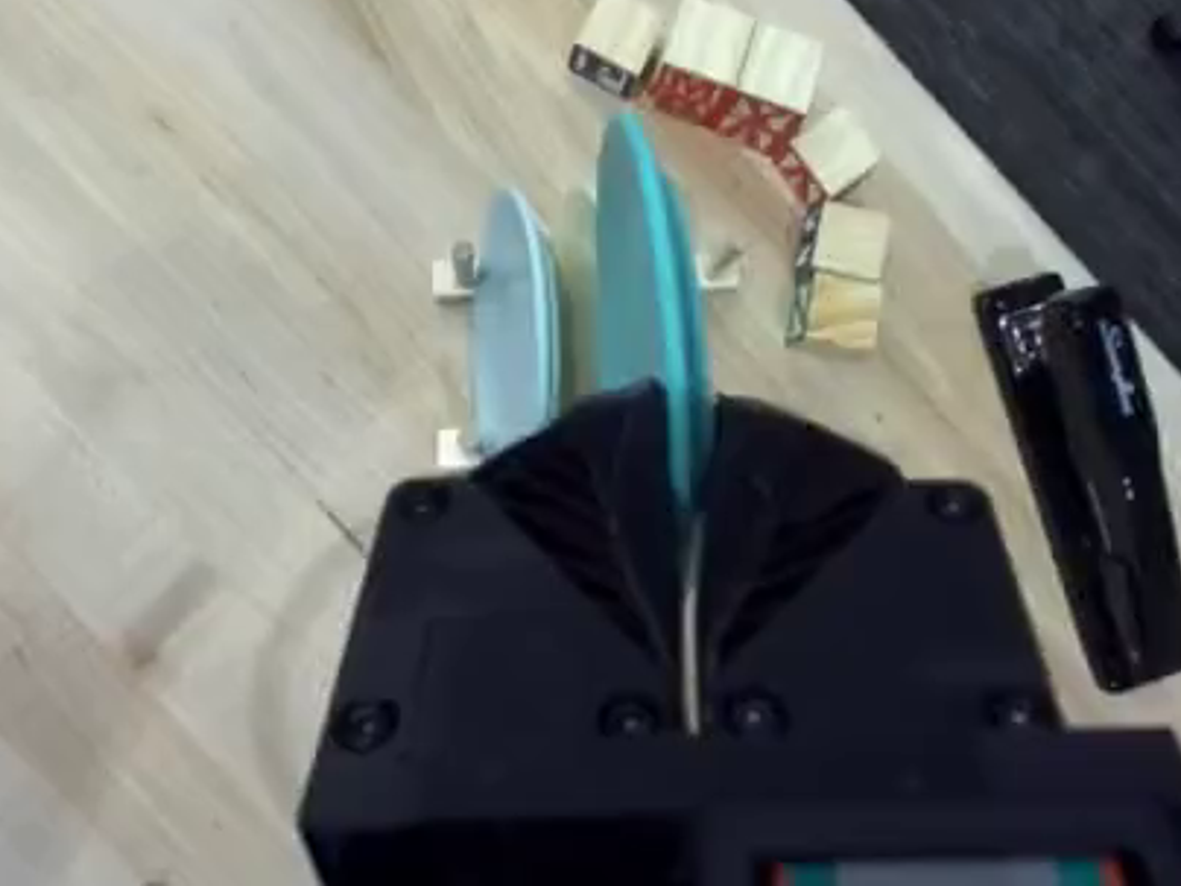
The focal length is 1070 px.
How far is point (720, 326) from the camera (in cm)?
46.0
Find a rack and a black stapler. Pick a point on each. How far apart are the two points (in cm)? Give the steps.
Rack: at (451, 276), depth ≈ 42.6 cm
Black stapler: at (1091, 466), depth ≈ 44.3 cm
Gap across the image ≈ 27.3 cm
Depth gap = 44.3 - 42.6 = 1.7 cm
Total distance = √(gap across the image² + depth gap²) = √(27.3² + 1.7²) = 27.4 cm
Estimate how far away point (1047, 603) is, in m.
0.47
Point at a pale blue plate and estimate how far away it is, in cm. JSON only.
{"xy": [510, 346], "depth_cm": 37.5}
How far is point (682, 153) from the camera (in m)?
0.47
